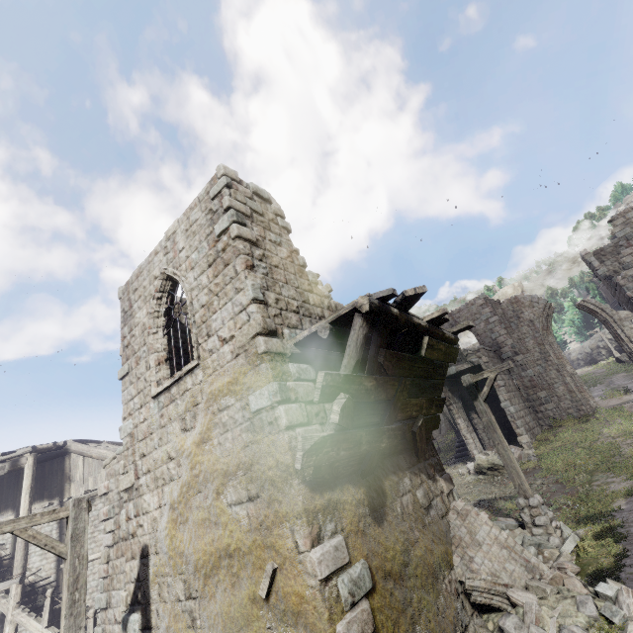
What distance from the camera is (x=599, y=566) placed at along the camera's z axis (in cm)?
662

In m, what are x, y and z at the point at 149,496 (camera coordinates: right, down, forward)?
(-3.85, 4.15, 7.32)

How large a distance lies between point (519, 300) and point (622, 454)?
563 inches

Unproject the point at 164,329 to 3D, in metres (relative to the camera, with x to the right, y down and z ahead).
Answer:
(-4.20, 0.37, 8.77)

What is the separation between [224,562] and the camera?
5.43m

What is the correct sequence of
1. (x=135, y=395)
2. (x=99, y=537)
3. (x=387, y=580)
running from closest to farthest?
1. (x=387, y=580)
2. (x=135, y=395)
3. (x=99, y=537)

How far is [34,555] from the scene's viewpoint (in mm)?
15867

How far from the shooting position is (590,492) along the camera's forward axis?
10.3 meters

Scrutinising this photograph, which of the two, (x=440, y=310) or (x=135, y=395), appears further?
(x=135, y=395)

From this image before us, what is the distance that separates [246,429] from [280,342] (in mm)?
1685

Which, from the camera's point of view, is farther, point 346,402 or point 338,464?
point 338,464

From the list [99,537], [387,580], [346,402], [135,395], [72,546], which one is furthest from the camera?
[99,537]

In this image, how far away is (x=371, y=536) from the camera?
5.43m

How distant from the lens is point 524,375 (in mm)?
23188

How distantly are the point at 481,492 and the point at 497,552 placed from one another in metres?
9.08

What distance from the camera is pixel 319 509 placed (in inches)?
192

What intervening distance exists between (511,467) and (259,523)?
7.61 metres

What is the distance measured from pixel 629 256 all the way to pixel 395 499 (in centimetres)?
2473

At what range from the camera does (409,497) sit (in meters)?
6.93

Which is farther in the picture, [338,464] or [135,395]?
[135,395]

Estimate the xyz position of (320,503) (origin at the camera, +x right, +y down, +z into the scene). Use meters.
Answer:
(0.07, 2.94, 4.96)

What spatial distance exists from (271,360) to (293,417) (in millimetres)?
1087

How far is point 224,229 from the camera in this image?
7.27 m
